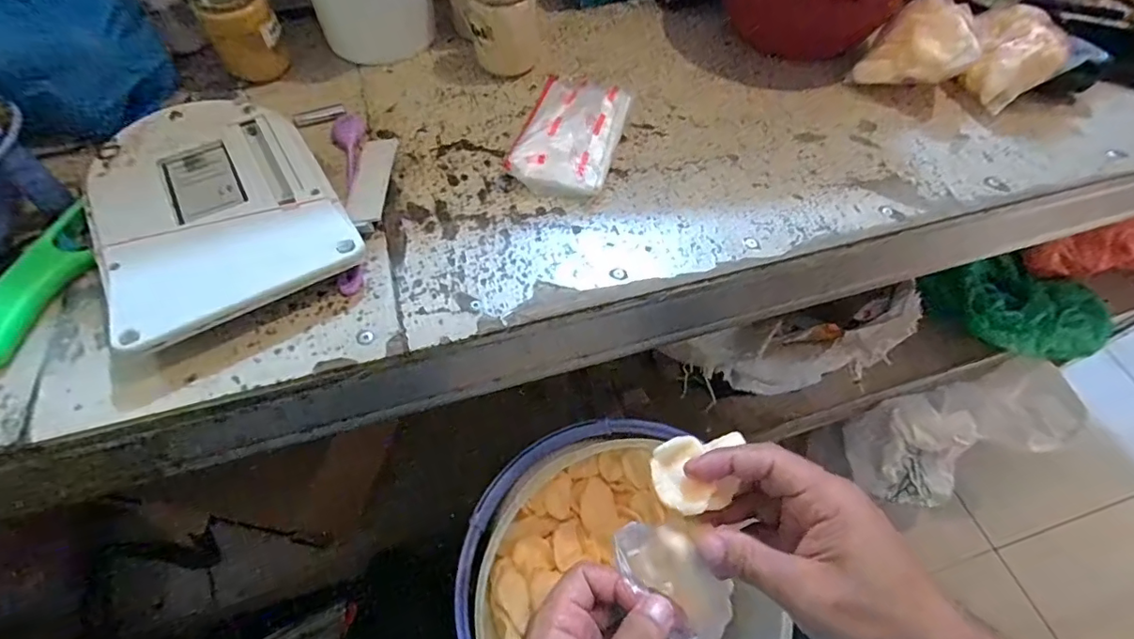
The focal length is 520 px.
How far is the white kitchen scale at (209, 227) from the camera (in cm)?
37.2
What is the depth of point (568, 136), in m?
0.419
